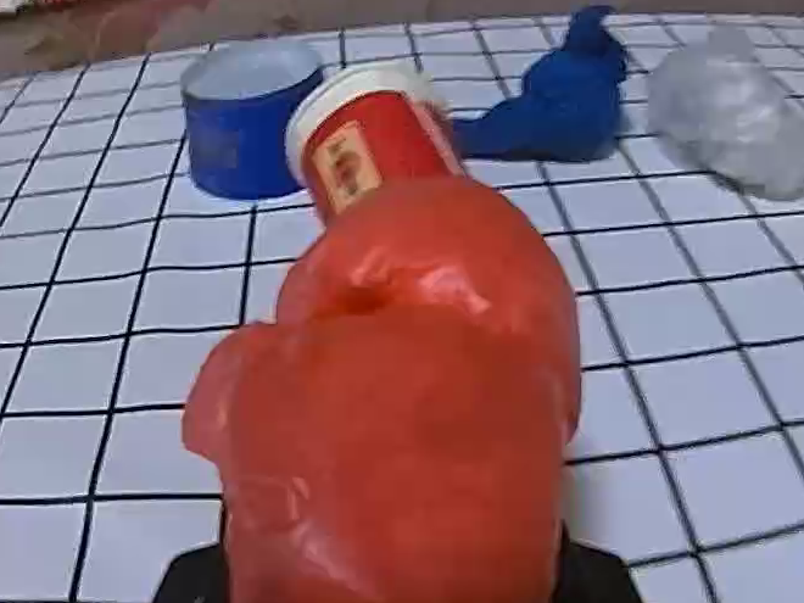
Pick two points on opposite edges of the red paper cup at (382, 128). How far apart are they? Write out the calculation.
Real size ≈ 6.3 cm
Opposite edges: (289, 162), (444, 107)
Size in the image = √((444 − 289)² + (162 − 107)²) = 164 px
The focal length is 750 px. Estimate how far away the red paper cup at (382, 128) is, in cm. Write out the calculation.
Distance = focal length × real size ÷ size in the image = 750 × 6.3 ÷ 164 = 28.8 cm
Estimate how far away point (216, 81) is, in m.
0.332
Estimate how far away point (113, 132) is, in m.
0.409
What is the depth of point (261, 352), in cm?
10.1
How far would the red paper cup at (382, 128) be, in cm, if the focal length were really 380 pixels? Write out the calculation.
Distance = focal length × real size ÷ size in the image = 380 × 6.3 ÷ 164 = 14.6 cm
